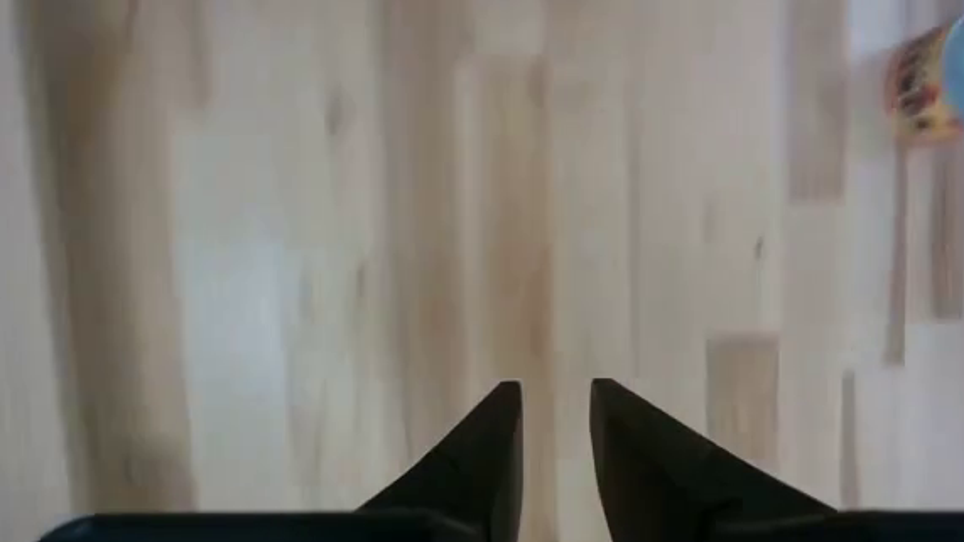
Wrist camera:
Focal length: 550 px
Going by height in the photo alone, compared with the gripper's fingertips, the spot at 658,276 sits higher.
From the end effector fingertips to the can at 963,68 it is 33cm.
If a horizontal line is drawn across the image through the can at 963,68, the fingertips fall below it.
